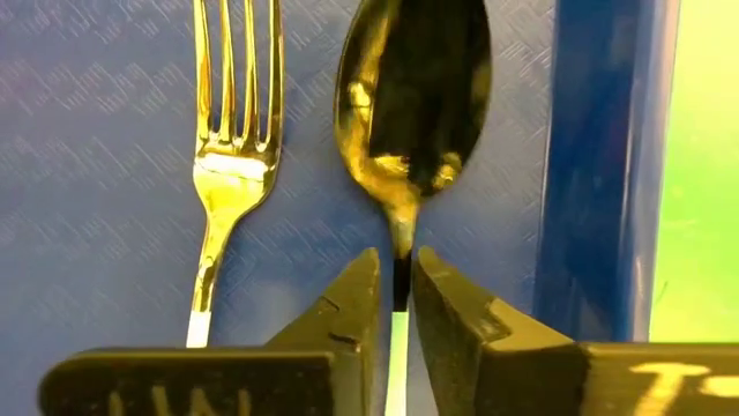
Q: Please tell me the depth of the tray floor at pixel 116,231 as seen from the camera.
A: 12.5 centimeters
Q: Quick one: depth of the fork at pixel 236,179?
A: 11.8 centimeters
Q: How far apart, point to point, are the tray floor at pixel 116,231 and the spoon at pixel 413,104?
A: 10.6 centimeters
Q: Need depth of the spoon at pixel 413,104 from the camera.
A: 11.0 centimeters
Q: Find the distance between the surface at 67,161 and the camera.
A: 12.6 centimeters
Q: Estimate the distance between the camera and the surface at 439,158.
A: 11.2 centimeters
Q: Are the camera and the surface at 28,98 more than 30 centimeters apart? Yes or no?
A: no
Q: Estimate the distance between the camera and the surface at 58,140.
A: 12.6 centimeters
